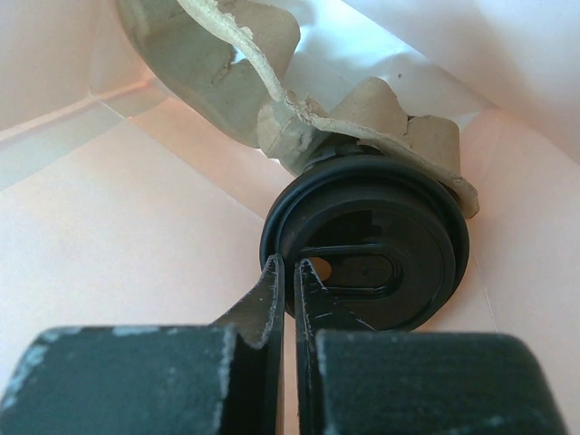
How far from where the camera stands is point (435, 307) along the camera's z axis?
6.11 inches

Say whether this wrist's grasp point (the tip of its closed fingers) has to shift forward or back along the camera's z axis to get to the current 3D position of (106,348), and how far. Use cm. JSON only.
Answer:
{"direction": "back", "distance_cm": 11.7}

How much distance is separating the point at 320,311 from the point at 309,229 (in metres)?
0.057

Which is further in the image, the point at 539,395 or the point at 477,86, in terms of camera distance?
the point at 477,86

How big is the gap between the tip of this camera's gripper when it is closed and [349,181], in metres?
0.040

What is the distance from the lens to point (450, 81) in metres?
0.221

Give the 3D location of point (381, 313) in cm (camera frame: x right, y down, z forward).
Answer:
(3.9, 4.2, 15.9)

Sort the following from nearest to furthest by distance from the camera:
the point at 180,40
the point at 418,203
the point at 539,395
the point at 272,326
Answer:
the point at 539,395 < the point at 272,326 < the point at 418,203 < the point at 180,40

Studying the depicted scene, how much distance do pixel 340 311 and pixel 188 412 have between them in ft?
0.197

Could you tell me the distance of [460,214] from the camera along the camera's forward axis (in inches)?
5.70

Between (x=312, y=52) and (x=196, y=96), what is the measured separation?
0.079m

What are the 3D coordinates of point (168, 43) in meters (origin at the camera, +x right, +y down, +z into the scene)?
(-0.074, -0.104, 0.206)

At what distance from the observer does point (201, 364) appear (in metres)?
0.032

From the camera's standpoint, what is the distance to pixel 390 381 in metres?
0.031

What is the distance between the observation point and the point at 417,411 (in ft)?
0.095

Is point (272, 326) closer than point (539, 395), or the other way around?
point (539, 395)

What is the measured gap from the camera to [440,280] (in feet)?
0.496

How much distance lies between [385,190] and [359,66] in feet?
0.402

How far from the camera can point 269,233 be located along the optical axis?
15.2cm

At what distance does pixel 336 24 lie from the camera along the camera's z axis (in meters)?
0.214

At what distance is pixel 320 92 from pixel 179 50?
0.092 m

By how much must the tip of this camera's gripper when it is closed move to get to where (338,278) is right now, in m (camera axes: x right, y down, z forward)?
(0.021, 0.009, 0.007)

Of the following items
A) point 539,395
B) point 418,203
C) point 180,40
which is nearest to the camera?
point 539,395

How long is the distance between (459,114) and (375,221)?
5.38 inches

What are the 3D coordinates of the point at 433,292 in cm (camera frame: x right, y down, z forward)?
(6.1, 3.2, 15.4)

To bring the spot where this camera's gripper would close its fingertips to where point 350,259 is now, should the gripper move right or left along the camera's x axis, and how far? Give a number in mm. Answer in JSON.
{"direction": "right", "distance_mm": 25}

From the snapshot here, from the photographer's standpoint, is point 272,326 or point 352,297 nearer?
point 272,326
